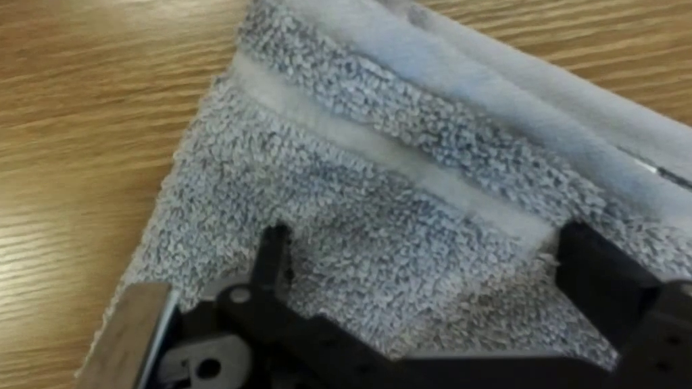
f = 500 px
Is pixel [442, 180] at less than 7.1 centimeters from the camera? Return a boolean.
false
Distance of pixel [347, 93] from the lens (centimetres)? Roughly is fine.
about 15 centimeters
How far does the camera sit from pixel [648, 198] (centimetres)? Roughly is fine.
about 15 centimeters
What's the range from the camera to pixel [209, 27] (centimetres)? Roughly is fine.
about 16 centimeters
